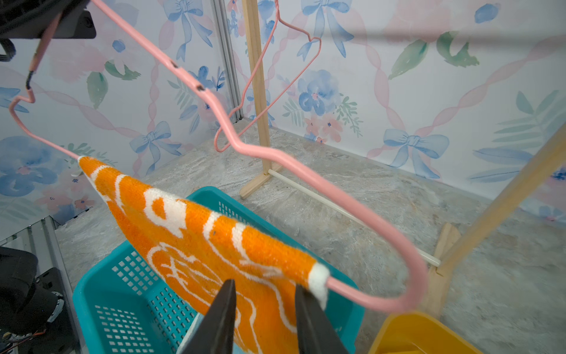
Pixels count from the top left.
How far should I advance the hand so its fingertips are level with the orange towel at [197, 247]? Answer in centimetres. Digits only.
2.9
